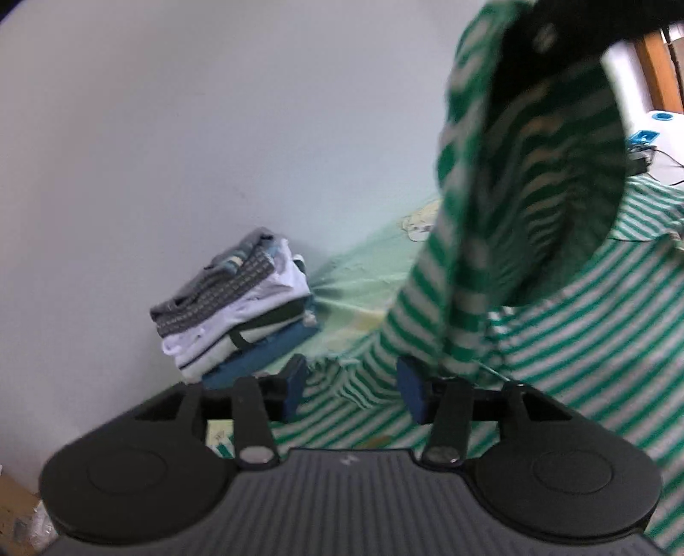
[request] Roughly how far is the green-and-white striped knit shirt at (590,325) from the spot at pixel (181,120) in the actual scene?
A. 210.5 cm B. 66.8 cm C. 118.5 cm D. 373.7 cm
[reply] B.
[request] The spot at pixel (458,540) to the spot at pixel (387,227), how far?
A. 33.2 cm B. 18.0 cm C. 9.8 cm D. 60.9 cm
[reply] D.
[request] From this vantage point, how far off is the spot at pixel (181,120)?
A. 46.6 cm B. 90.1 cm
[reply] A.
